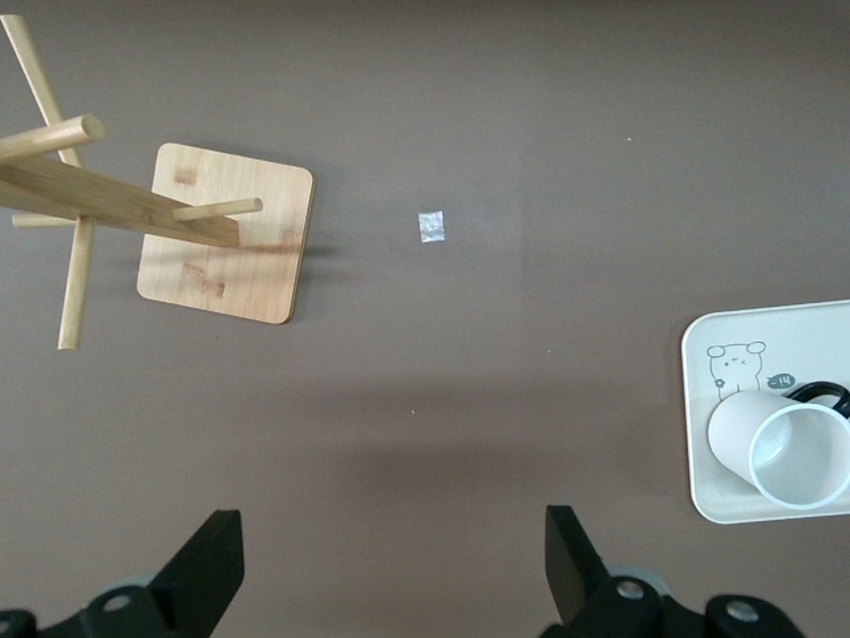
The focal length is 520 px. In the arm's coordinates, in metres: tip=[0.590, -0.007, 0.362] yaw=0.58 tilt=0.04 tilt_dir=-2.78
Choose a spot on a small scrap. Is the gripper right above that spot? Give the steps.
Small scrap: pixel (432, 227)
Where the gripper would land: (432, 356)
Offset right in the image ≈ 0.002 m
Offset up in the image ≈ 0.130 m
Image right, in the arm's axes = (cos(yaw), sin(yaw)) = (cos(0.58), sin(0.58)) = (0.836, 0.548)
Image up, in the arm's axes = (-sin(yaw), cos(yaw)) = (-0.548, 0.836)
Move = offset right * image right + offset up * image up = 0.002 * (0.836, 0.548) + 0.130 * (-0.548, 0.836) = (-0.070, 0.110) m
Goal = tip + move = (0.590, -0.007) + (-0.070, 0.110) = (0.520, 0.103) m
Distance to move = sqrt((-0.070)^2 + 0.110^2) = 0.130 m
Lined up (within 0.02 m)? 0.130 >= 0.02, so no
